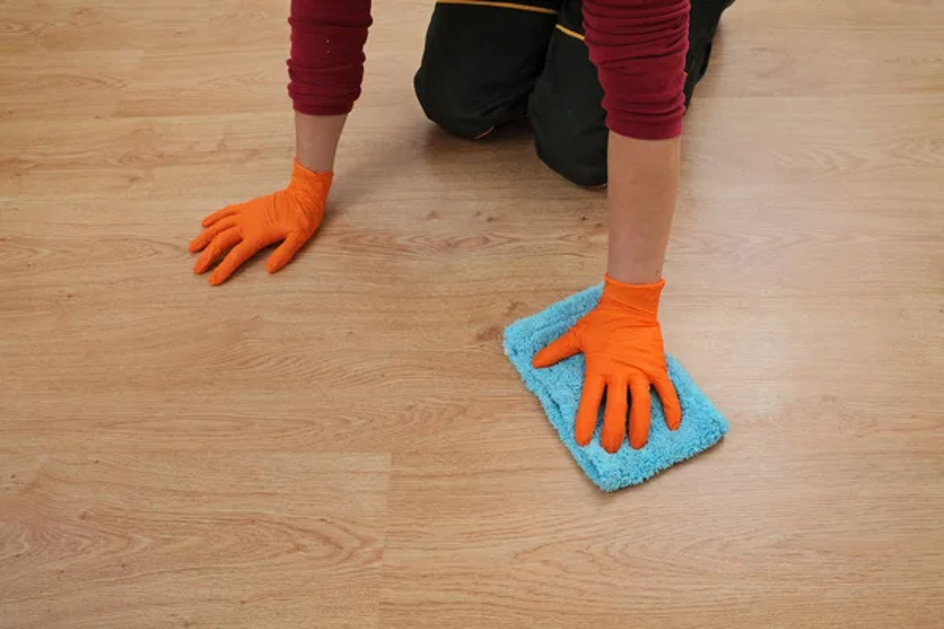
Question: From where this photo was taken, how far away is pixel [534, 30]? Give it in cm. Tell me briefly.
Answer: 139cm from the camera.

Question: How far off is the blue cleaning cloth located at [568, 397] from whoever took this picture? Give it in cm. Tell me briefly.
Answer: Maybe 113cm.

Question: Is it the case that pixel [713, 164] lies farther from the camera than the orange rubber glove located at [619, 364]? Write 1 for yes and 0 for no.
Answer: 1

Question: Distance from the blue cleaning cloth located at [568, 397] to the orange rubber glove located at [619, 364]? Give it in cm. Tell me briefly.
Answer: Estimated: 7cm.

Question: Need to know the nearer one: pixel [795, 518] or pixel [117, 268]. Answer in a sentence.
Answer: Pixel [795, 518] is nearer.

